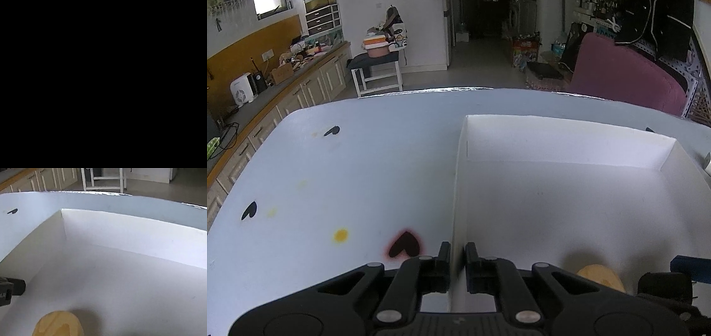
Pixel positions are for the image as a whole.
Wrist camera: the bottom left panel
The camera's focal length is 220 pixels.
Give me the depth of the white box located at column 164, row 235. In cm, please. 25.0 cm.
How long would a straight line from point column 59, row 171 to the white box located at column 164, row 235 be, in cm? It comes to 225.9 cm.
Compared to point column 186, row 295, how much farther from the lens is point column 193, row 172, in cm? Just about 271.3 cm.
